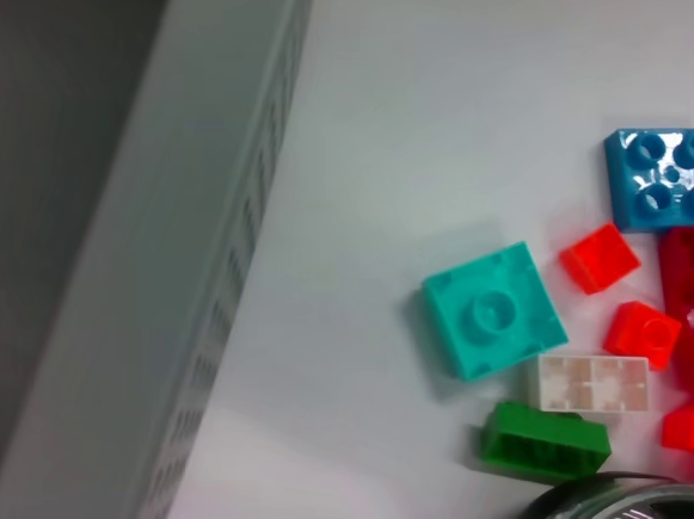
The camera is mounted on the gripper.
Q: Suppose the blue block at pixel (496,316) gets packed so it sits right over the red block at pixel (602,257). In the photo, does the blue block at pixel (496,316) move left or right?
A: right
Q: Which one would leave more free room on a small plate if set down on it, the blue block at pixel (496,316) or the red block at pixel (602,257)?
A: the red block
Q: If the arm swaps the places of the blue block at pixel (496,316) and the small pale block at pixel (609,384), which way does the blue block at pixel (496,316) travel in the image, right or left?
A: right
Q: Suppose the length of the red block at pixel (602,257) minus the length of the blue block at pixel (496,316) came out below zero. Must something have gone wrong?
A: no
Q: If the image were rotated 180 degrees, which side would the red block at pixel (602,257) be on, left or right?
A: left
